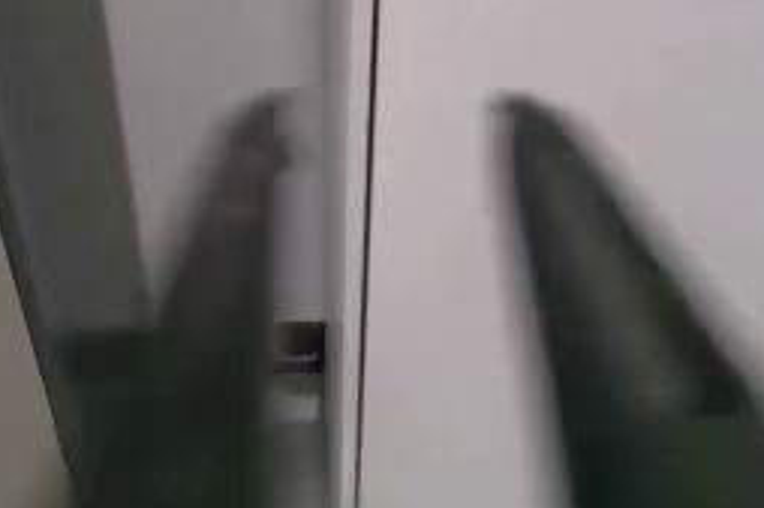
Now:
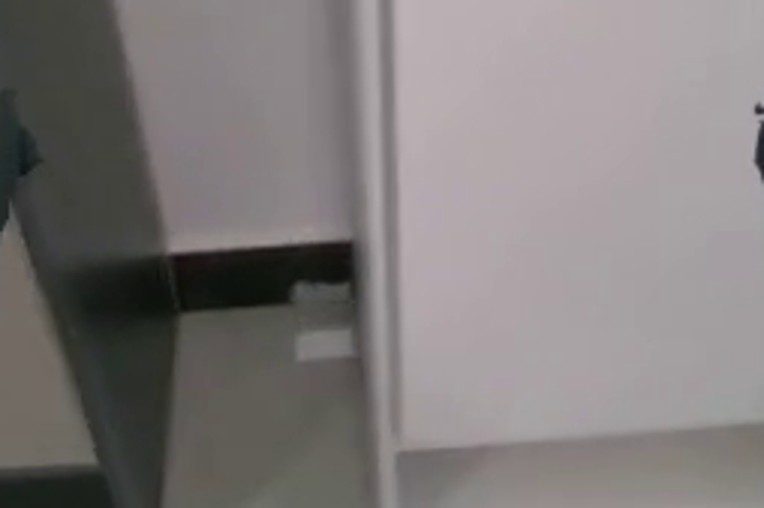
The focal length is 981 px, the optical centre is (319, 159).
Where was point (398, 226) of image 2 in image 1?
[365, 366]
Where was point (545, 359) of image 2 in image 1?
[486, 473]
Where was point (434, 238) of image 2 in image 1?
[395, 377]
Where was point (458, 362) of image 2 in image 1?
[409, 473]
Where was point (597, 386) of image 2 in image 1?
[529, 496]
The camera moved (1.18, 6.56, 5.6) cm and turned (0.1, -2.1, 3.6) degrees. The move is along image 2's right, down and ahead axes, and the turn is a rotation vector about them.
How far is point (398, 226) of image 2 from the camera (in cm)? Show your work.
Match in image 1: (365, 366)
Lens distortion: small
With the camera's turn undone = (365, 366) rotated by (-0.1, 2.1, -3.6) degrees = (414, 364)
Parallax in y = 364 - 226 = 138 px
Pixels from centre = 364 - 159 = 205 px
Depth = (focal length * move down - pixels from centre * move ahead) / parallax = (981 * 6.56 - 205 * 5.6) / 138 = (6435.36 - 1148) / 138 = 5287.36 / 138 = 38.3 cm
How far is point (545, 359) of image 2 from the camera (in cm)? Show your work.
Match in image 1: (486, 473)
Lens distortion: small
With the camera's turn undone = (486, 473) rotated by (-0.1, 2.1, -3.6) degrees = (543, 465)
Parallax in y = 465 - 359 = 106 px
Pixels from centre = 465 - 159 = 306 px
Depth = (focal length * move down - pixels from centre * move ahead) / parallax = (981 * 6.56 - 306 * 5.6) / 106 = (6435.36 - 1713.6) / 106 = 4721.76 / 106 = 44.5 cm
